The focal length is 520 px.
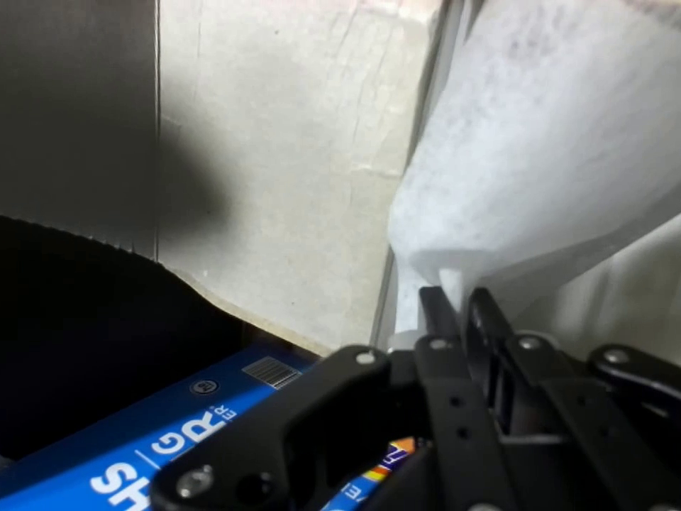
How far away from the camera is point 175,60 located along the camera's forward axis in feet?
0.670

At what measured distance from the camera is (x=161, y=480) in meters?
0.086

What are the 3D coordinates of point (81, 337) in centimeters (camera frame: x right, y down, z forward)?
(-13.9, 4.4, 28.6)

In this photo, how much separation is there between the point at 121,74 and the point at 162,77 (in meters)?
0.015

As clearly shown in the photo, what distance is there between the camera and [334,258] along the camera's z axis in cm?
19.3

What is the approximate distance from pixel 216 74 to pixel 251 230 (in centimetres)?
6.1

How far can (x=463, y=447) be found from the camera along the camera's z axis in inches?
3.33

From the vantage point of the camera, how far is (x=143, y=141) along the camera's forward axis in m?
0.219

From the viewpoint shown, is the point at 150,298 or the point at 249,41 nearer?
the point at 249,41

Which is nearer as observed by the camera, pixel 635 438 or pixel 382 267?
pixel 635 438

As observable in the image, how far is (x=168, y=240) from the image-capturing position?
0.240 meters

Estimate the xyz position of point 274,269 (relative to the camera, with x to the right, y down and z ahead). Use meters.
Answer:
(-0.026, 0.006, 0.211)

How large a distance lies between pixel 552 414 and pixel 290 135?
133mm

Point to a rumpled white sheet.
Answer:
(564, 143)

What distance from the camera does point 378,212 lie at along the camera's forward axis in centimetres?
17.7

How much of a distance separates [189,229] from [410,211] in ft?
0.376

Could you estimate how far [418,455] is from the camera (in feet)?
0.298

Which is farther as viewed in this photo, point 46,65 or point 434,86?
point 46,65
